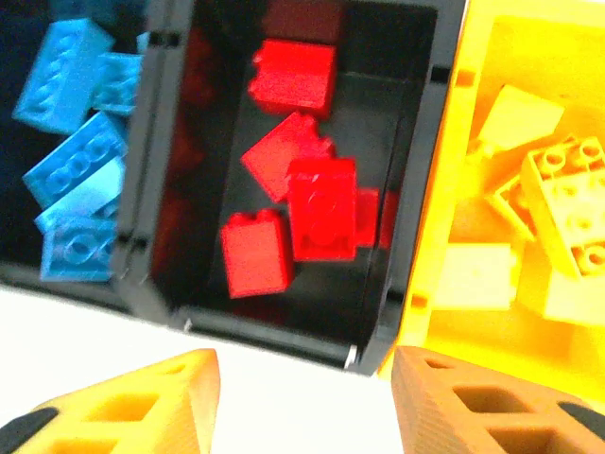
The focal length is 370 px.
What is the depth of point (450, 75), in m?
0.14
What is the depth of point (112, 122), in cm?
22.4
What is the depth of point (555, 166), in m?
0.17
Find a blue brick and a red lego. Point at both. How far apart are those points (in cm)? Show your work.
Blue brick: at (53, 104), depth ≈ 21.0 cm
Red lego: at (322, 194), depth ≈ 18.2 cm
Gap in the image plane ≈ 16.1 cm
Depth gap = 21.0 − 18.2 = 2.8 cm
Distance = √(gap in the image plane² + depth gap²) = √(16.1² + 2.8²) = 16.3 cm
